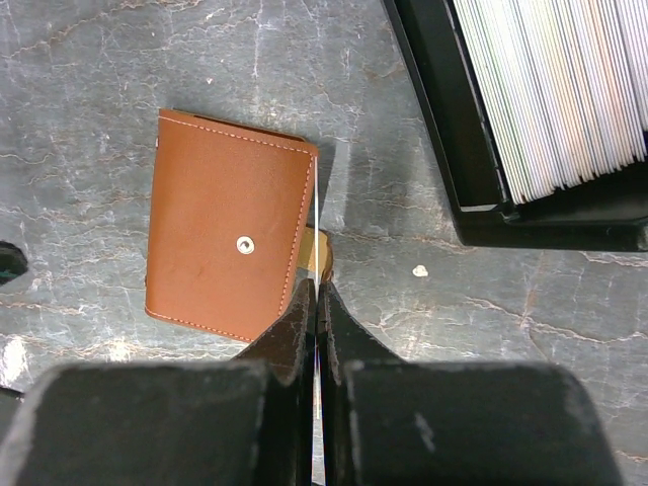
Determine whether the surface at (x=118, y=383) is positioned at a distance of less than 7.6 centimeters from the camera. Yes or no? Yes
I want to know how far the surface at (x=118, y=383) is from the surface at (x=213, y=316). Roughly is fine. 18 centimeters
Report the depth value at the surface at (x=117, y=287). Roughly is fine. 23 centimeters
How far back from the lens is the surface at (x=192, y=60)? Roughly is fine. 19 centimeters
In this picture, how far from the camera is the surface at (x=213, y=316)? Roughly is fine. 20 centimeters
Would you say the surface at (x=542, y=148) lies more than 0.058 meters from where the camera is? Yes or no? Yes
